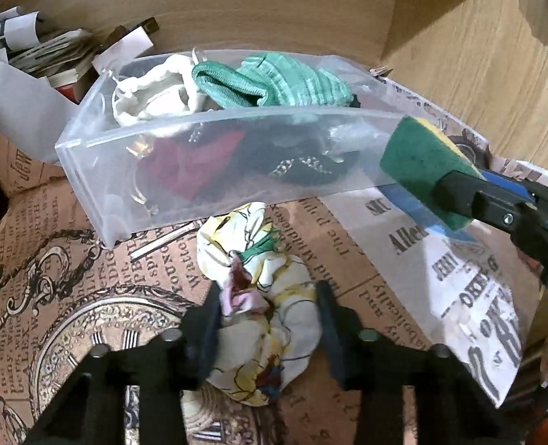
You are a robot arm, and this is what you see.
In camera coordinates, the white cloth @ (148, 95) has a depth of 15.8 cm.
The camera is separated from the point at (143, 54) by 21.3 cm.
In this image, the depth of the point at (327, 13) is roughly 30.5 cm.
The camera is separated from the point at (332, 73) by 17.3 cm.
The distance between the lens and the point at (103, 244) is 13.5 cm.
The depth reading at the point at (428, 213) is 19.1 cm.
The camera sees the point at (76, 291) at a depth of 11.2 cm.
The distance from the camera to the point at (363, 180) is 19.3 cm.
